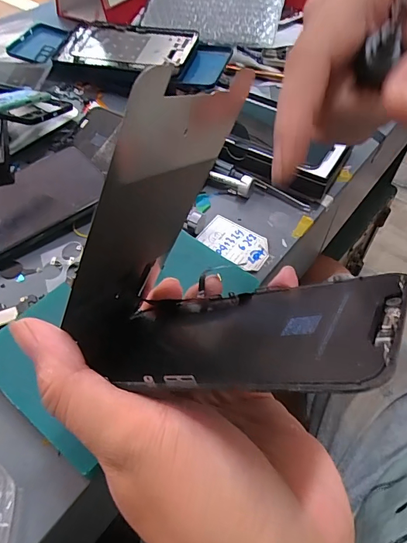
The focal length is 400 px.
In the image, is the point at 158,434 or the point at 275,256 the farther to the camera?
the point at 275,256

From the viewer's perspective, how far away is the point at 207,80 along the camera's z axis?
0.430m

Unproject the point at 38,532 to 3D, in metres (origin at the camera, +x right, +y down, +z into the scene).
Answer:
(-0.086, 0.136, 0.209)

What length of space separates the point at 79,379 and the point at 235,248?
20.6 cm

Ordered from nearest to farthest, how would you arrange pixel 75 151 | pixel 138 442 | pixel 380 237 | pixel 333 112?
pixel 138 442 → pixel 333 112 → pixel 75 151 → pixel 380 237

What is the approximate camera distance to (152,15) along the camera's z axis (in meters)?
0.524

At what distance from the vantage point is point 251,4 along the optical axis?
1.633ft

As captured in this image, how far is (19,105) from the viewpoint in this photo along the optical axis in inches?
15.32

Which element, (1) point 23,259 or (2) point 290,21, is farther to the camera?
(2) point 290,21

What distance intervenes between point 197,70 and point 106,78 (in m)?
0.106

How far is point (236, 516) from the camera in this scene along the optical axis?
0.124 metres

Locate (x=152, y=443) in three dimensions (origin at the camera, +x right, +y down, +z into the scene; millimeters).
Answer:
(-17, 57, 133)

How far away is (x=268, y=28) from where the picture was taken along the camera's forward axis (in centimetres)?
48.4

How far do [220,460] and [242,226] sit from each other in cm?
23.8

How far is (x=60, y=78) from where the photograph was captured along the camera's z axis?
48.2 cm

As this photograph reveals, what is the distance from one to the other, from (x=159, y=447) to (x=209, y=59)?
1.471 feet

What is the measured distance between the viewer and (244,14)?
0.495m

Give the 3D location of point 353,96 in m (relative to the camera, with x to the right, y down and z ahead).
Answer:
(0.069, -0.080, 0.182)

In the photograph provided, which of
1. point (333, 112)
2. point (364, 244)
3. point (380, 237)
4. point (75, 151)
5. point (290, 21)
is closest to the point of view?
point (333, 112)

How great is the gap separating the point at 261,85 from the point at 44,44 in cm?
27.8

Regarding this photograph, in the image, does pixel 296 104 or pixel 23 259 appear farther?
pixel 23 259

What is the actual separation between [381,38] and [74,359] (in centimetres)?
17.8

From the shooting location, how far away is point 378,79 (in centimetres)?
18.0
